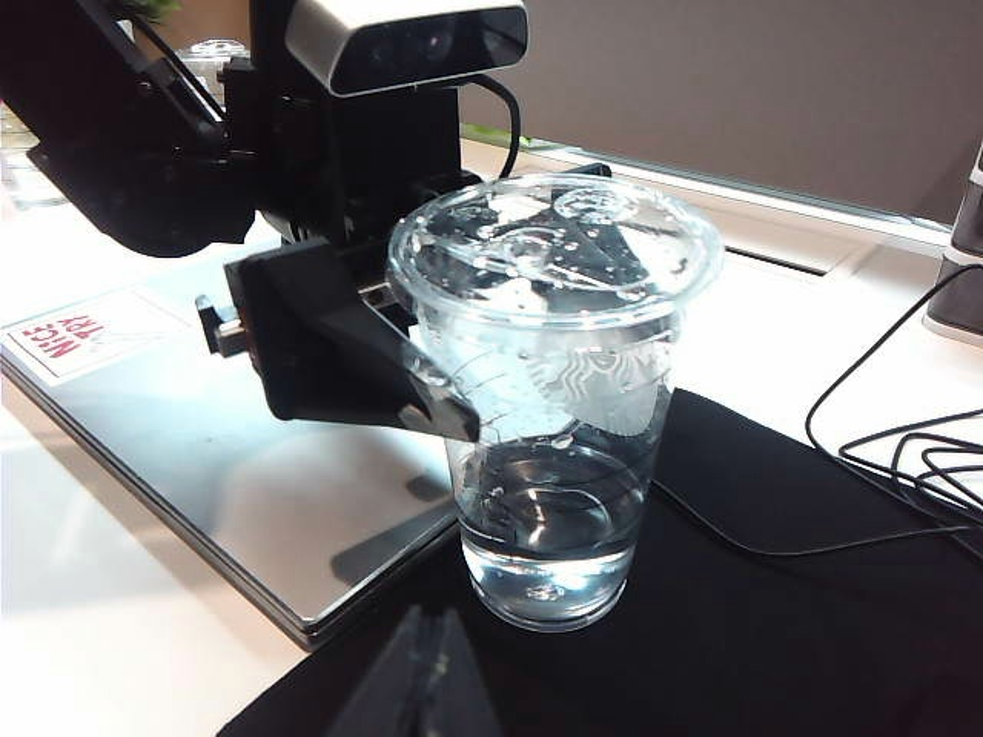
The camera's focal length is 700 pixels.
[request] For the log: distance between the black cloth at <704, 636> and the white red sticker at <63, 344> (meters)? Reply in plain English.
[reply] Close to 0.38 m.
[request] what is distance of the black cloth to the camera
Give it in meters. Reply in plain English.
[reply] Estimated at 0.25 m.
